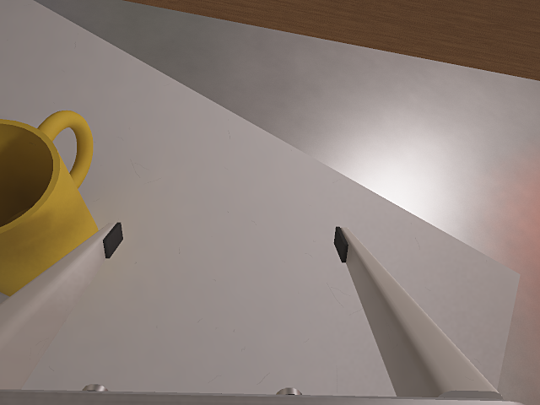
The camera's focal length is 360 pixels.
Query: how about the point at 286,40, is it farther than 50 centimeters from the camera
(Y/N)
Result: N
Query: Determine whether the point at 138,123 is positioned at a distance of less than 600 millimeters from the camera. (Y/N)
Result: Y
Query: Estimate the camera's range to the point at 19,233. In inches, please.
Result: 6 inches
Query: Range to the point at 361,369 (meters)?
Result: 0.23 meters
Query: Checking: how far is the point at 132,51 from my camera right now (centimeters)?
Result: 34 centimeters
